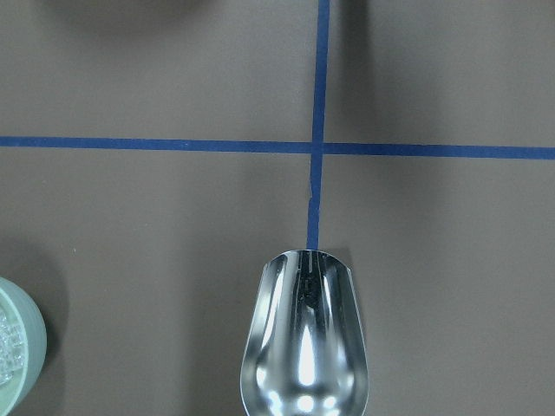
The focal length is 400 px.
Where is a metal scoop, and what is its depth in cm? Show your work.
Position in the image: (303, 367)
Edge pixels: (250, 333), (361, 333)
Size in the image = 361 − 250 = 111 px
Real size ≈ 8.8 cm
Depth = focal length × real size / size in the image = 400 × 8.8 / 111 = 31.7 cm
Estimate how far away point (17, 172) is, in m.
0.387
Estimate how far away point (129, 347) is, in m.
0.364
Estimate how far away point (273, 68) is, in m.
0.362
